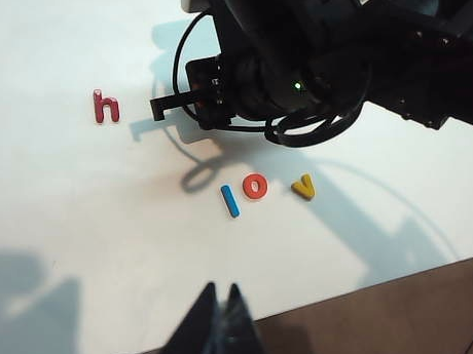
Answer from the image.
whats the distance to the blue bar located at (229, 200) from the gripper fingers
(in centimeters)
35.0 cm
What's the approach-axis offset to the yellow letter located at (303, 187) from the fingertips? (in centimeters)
31.5 cm
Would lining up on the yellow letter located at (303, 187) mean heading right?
yes
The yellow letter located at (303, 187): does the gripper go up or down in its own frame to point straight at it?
down
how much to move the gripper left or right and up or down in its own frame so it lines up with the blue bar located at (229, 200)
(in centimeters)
left 2.9 cm; down 20.6 cm
